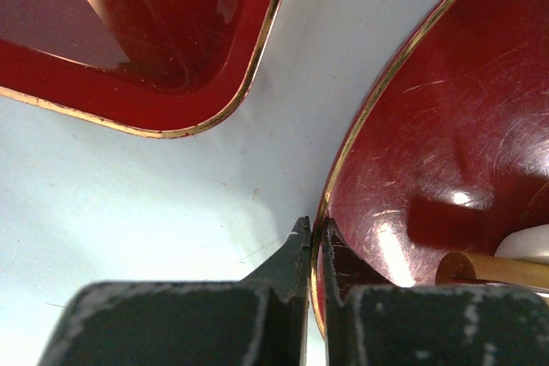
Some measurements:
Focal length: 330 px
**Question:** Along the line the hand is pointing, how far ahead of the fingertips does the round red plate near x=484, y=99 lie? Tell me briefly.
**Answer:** Approx. 3.3 centimetres.

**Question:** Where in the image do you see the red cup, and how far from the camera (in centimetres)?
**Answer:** There isn't a red cup in this view.

